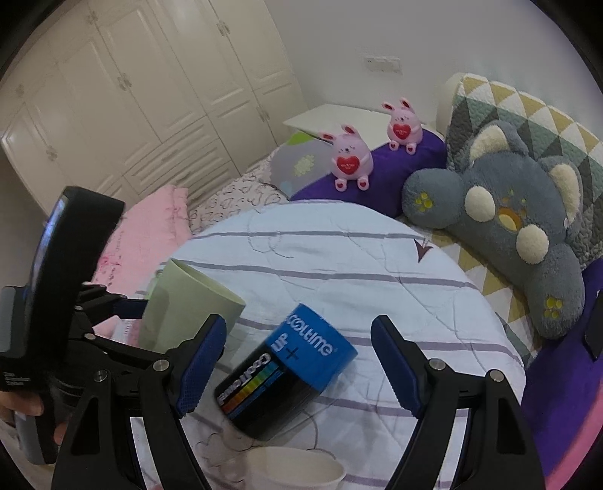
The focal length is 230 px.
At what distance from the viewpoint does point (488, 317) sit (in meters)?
0.164

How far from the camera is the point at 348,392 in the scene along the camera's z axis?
0.171m

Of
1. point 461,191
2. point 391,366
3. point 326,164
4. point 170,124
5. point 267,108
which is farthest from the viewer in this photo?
point 267,108

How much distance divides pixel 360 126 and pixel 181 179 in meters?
1.359

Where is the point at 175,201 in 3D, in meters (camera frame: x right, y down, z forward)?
(-0.672, -0.317, 1.129)

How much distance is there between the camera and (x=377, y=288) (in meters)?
0.224

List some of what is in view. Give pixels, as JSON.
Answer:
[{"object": "white paper cup", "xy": [294, 471]}]

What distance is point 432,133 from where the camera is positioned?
1.988 feet

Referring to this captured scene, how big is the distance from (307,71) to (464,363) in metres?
1.875

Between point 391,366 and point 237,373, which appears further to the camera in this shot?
point 237,373

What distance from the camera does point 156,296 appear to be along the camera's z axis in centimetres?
15.2

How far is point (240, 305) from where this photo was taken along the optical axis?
0.181 meters

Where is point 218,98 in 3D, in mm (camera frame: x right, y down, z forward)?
(-581, -1178, 1339)

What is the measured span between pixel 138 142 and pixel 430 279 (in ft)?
6.117

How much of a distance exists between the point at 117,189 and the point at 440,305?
2.006 m

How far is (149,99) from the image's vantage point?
1.086 meters

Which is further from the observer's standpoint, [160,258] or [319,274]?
[160,258]

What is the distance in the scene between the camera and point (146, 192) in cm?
149.0
